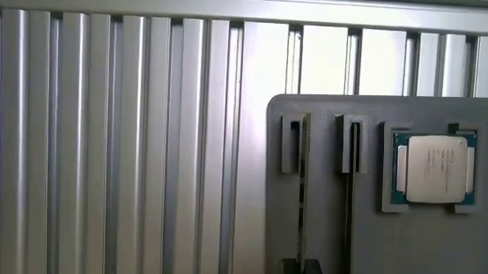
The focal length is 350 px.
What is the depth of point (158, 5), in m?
0.228
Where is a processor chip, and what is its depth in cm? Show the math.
Pixel: (436, 161)
Edge pixels: (436, 203), (438, 136)
Size in the image = √((438 - 436)² + (203 - 136)²) = 67 px
Actual size ≈ 4.1 cm
Depth = focal length × actual size / size in the image = 350 × 4.1 / 67 = 21.4 cm
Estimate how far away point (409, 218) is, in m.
0.227
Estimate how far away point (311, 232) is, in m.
0.227
